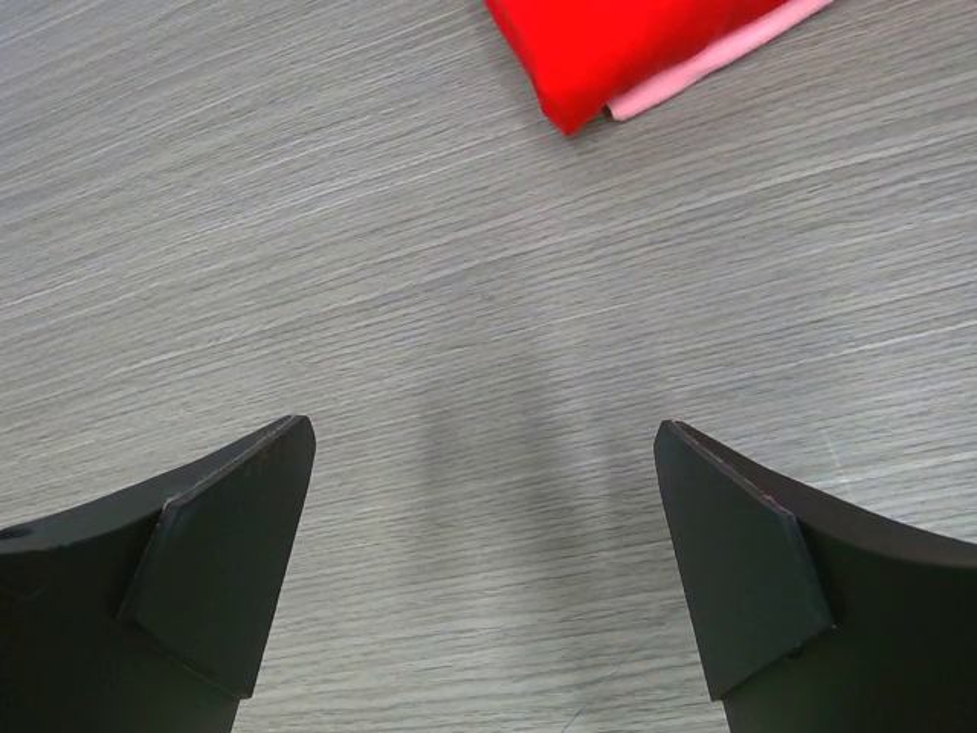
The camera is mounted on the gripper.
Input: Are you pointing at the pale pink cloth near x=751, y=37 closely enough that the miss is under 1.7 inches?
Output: no
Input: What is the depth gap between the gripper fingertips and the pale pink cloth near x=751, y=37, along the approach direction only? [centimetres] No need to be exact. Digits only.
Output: 14
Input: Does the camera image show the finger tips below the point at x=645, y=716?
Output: no
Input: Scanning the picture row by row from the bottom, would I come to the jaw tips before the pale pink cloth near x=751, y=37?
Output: yes
